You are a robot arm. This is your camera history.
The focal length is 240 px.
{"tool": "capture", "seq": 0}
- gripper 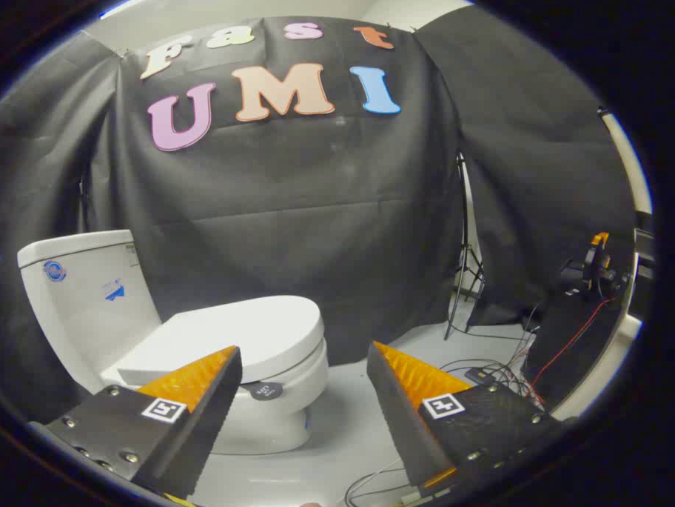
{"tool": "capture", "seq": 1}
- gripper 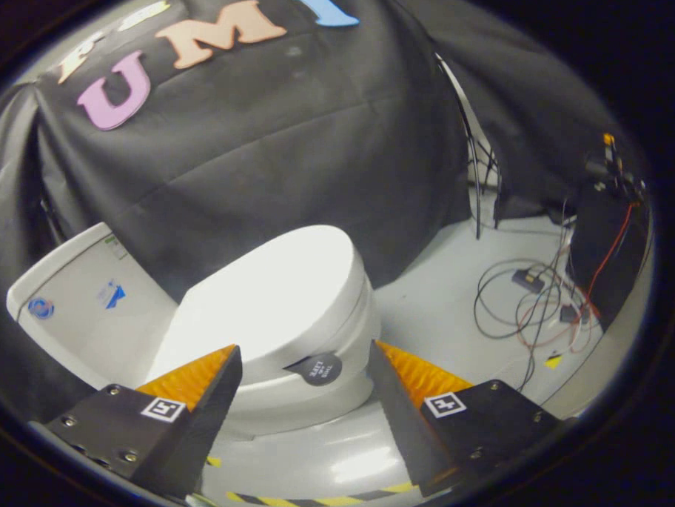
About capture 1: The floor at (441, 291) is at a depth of 82.9 cm.
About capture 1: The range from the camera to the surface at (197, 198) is 63.0 cm.
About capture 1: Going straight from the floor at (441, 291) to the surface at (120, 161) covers 124.6 cm.
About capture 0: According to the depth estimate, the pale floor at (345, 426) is 56.0 cm from the camera.
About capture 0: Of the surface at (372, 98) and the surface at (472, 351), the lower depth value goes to the surface at (372, 98).
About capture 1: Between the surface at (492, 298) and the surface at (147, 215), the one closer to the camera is the surface at (147, 215).
